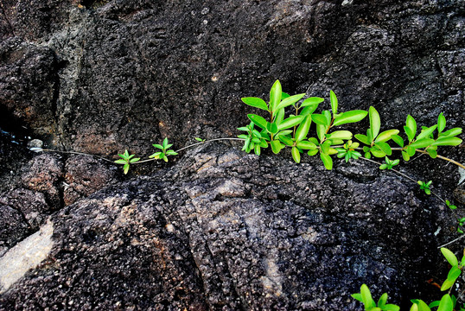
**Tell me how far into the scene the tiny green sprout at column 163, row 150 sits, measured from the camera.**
I'd estimate 52.5 cm.

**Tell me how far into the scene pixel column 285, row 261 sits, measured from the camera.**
I'd estimate 40.9 cm.

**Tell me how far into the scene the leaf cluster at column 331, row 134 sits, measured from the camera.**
I'd estimate 45.0 cm.

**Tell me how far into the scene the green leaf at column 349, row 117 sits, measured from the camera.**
I'd estimate 44.5 cm.

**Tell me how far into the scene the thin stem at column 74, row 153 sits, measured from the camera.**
I'd estimate 54.8 cm.

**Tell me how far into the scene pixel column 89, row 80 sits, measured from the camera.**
I'd estimate 55.3 cm.

